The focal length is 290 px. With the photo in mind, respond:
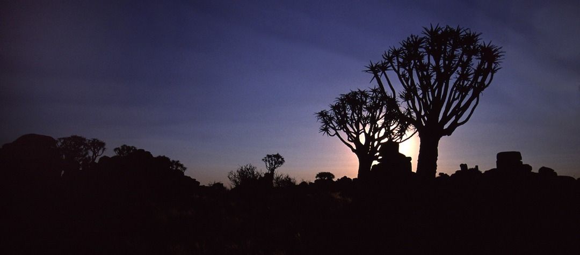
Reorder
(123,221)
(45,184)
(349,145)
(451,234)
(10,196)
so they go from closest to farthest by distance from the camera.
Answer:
(451,234) < (123,221) < (10,196) < (45,184) < (349,145)

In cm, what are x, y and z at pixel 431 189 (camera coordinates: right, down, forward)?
(501, 221, 1014)

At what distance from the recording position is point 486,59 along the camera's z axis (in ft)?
43.2

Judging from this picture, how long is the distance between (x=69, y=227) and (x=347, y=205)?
8808 millimetres

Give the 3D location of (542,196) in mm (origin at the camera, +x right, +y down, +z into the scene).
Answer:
(7287, 1982, 8258)

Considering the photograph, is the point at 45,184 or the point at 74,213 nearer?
the point at 74,213

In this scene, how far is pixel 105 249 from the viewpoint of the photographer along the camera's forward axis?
6.93 meters

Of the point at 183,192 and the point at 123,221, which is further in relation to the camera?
the point at 183,192

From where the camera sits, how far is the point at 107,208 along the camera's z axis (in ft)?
33.8

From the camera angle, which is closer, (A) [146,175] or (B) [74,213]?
(B) [74,213]

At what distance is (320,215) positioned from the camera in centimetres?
934

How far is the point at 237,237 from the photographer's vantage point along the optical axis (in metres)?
7.73

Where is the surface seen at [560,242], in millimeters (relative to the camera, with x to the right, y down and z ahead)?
(5855, 2483, 6188)

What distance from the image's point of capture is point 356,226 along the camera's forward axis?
26.5 feet

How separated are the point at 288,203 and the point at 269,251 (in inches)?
178

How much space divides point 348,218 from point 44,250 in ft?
26.5

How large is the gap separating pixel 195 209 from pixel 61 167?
28.5ft

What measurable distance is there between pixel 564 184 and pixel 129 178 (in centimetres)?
1670

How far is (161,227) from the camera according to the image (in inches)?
334

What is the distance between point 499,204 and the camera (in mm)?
8391

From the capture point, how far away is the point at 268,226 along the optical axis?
841cm

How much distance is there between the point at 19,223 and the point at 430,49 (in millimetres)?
16612

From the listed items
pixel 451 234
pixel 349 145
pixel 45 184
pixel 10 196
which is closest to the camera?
pixel 451 234
